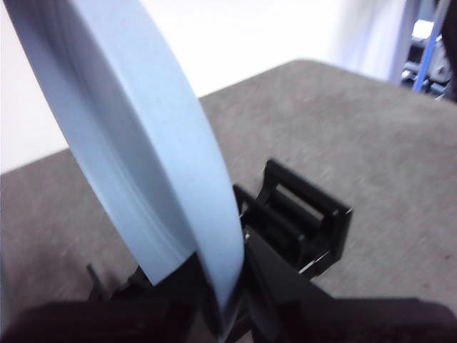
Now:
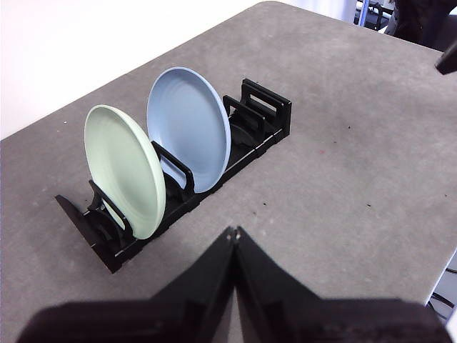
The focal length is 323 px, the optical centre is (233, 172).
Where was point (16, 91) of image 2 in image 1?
out of view
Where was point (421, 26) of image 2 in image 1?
out of view
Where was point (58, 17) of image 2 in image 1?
[9, 50]
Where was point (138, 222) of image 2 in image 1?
out of view
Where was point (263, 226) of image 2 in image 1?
out of view
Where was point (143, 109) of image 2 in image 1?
hidden
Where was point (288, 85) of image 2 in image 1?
[334, 169]
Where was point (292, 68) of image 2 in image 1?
[339, 144]
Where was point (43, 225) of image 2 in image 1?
out of view
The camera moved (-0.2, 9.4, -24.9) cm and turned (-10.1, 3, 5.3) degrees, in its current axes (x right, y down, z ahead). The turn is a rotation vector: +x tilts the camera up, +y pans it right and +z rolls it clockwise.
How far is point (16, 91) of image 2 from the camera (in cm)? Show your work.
Match in image 1: out of view, so can't triangulate
Estimated depth ≈ 65.7 cm
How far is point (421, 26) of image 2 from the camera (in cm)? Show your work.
Match in image 1: out of view, so can't triangulate
Estimated depth ≈ 132.9 cm
